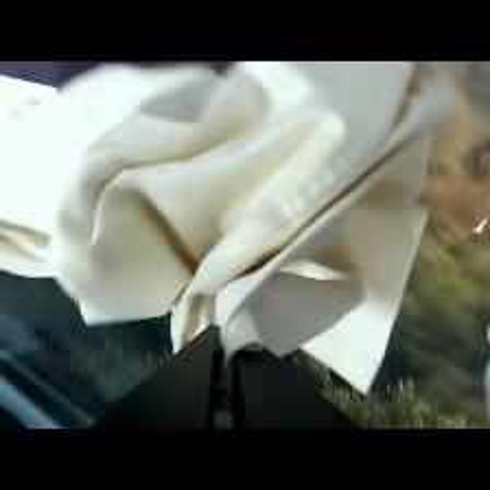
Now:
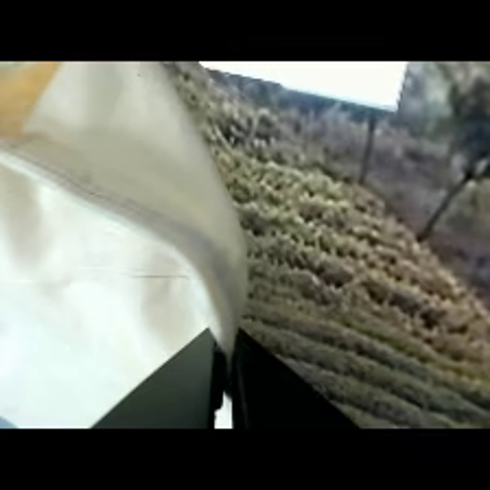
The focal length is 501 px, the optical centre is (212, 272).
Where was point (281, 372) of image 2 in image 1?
on the gripper
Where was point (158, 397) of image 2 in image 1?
on the gripper
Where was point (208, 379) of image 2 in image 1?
on the gripper
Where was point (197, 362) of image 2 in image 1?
on the gripper
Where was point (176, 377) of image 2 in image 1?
on the gripper
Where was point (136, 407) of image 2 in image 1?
on the gripper
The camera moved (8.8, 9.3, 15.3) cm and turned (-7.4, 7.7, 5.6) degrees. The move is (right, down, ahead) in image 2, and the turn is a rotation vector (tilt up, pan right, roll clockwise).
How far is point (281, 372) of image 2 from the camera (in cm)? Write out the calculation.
In image 1: it moves with the camera, so can't triangulate
Depth ≈ 12.1 cm
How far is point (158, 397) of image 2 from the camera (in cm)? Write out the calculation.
In image 1: it moves with the camera, so can't triangulate
Depth ≈ 11.5 cm
